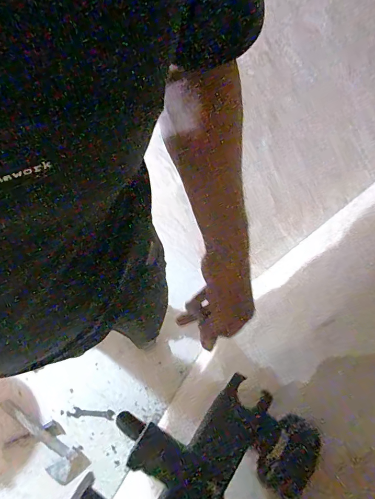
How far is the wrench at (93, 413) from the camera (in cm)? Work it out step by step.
Edges: (65, 411), (114, 415)
Physical size across the view ≈ 17.2 cm
Size in pixels = √((114 - 65)² + (415 - 411)²) = 49 px
Focal length ≈ 360 px
Depth = focal length · physical size / size in pixels = 360 · 17.2 / 49 = 126.4 cm
